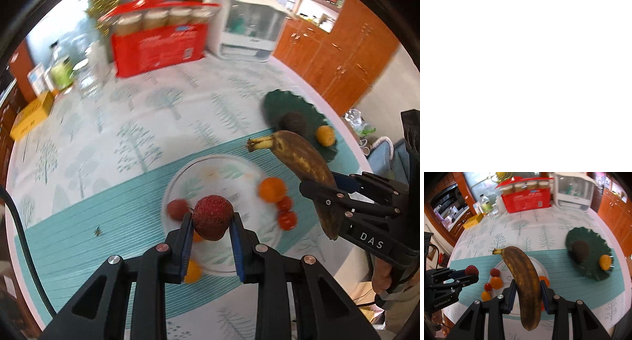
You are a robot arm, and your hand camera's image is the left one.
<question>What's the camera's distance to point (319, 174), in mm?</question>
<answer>~133 millimeters.</answer>
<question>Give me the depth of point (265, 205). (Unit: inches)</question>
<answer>~10.3 inches.</answer>
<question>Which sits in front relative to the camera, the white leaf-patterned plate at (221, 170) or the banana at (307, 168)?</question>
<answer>The banana.</answer>
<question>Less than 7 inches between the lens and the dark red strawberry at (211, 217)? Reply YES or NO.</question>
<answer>YES.</answer>
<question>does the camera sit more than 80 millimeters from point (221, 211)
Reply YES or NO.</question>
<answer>YES.</answer>
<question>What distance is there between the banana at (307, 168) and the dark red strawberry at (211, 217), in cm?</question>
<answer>~10.4 centimeters.</answer>
